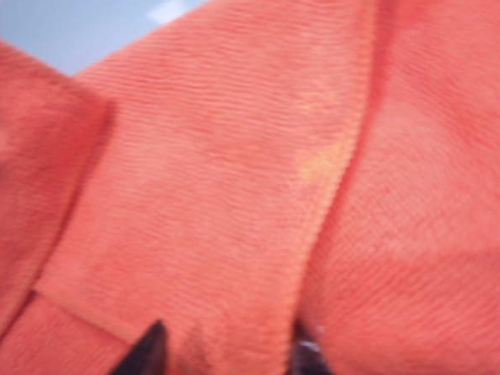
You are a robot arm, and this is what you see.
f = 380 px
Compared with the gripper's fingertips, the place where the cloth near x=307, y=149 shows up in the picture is higher.
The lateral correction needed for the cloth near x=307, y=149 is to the right.
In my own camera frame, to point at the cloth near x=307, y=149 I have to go up.
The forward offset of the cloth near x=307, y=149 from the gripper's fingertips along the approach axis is 4.1 centimetres.
